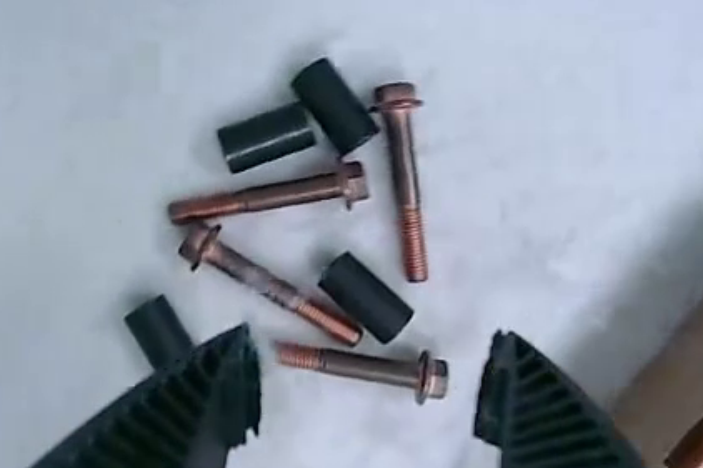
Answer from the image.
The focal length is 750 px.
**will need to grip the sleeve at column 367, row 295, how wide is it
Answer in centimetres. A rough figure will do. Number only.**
2

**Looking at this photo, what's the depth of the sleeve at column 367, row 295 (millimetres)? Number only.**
262

